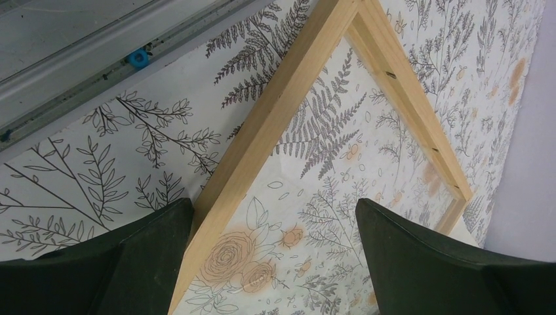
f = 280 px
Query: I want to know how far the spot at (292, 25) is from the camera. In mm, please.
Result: about 149 millimetres
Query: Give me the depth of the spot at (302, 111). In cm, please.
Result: about 17.6 centimetres
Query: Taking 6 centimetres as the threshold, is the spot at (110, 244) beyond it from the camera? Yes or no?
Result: yes
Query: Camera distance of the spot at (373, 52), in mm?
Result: about 184 millimetres
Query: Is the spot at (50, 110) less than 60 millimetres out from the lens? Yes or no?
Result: no
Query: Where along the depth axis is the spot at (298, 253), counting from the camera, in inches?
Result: about 9.1 inches
